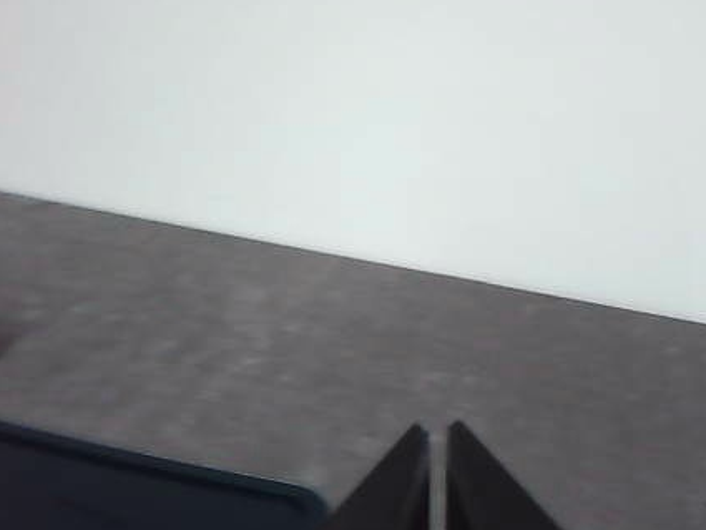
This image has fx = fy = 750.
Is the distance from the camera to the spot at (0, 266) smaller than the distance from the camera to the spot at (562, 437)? No
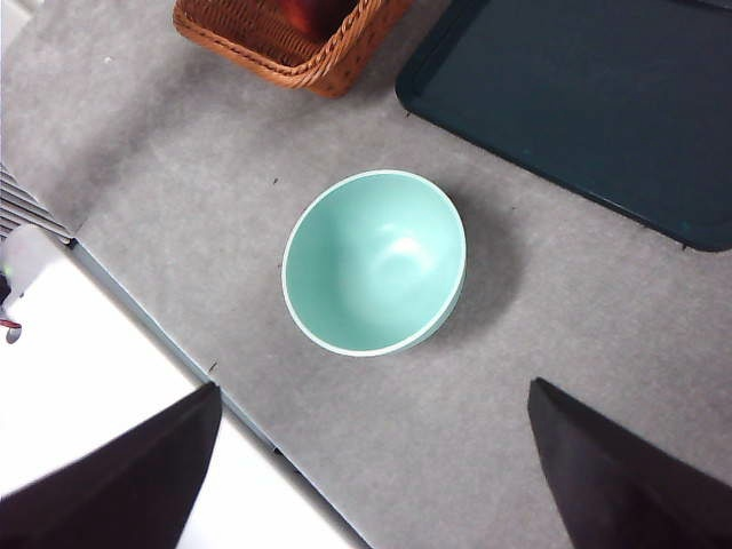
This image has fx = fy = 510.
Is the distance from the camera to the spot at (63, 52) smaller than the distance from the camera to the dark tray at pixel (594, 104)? No
